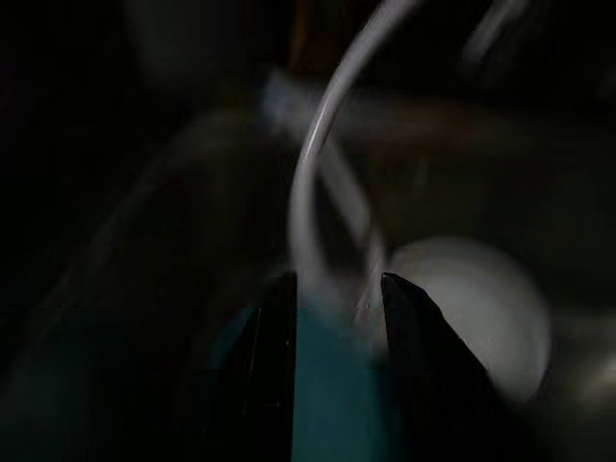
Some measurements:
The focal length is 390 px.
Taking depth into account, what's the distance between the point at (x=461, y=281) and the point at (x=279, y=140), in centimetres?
It's about 21.5 cm.
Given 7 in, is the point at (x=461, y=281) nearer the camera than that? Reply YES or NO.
NO
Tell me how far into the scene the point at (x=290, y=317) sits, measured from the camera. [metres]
About 0.087 m from the camera.
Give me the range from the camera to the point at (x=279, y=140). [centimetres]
Around 34.8 cm.
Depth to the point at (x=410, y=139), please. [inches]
The camera is 13.4 in from the point at (x=410, y=139).
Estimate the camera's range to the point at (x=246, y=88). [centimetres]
Close to 33.5 cm.
